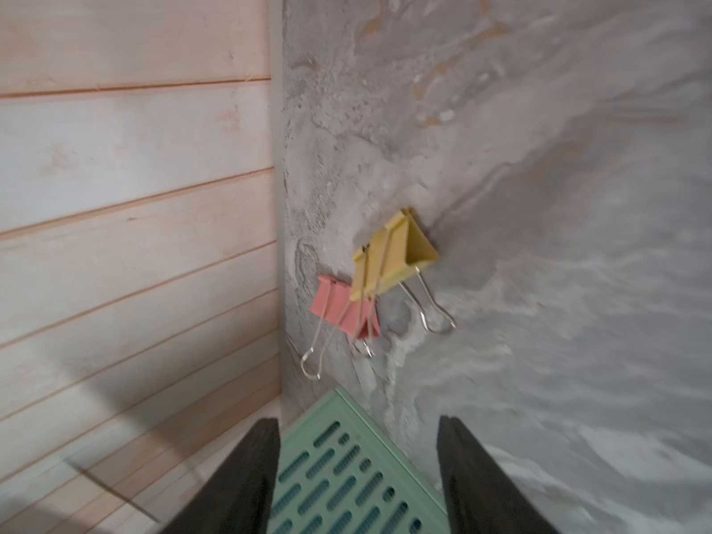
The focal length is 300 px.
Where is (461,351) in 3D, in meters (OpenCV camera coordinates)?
(0.051, 0.038, 0.144)

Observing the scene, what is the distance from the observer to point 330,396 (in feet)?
0.87

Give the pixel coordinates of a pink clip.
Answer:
(343, 308)

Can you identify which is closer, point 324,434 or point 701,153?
point 701,153

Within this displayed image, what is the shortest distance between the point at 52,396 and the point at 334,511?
0.802 feet

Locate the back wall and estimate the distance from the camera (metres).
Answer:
(112, 230), 0.202 metres

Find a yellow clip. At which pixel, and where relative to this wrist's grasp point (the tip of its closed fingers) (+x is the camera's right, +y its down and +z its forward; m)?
(395,253), offset (0.015, -0.055, 0.036)

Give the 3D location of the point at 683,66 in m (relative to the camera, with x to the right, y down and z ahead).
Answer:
(0.071, -0.040, 0.063)

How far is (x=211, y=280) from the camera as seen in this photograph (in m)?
0.28

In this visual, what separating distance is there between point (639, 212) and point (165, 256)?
0.908 ft

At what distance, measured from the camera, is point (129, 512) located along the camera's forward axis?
17.47 inches

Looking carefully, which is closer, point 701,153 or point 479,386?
point 701,153

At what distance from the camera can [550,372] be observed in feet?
0.37

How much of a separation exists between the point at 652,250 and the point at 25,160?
265 mm

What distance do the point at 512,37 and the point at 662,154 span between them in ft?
0.16

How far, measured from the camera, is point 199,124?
0.651ft

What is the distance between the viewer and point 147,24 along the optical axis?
154mm

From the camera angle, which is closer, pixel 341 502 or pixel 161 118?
pixel 161 118

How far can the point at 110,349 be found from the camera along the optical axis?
0.26m

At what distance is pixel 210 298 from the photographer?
0.30 meters
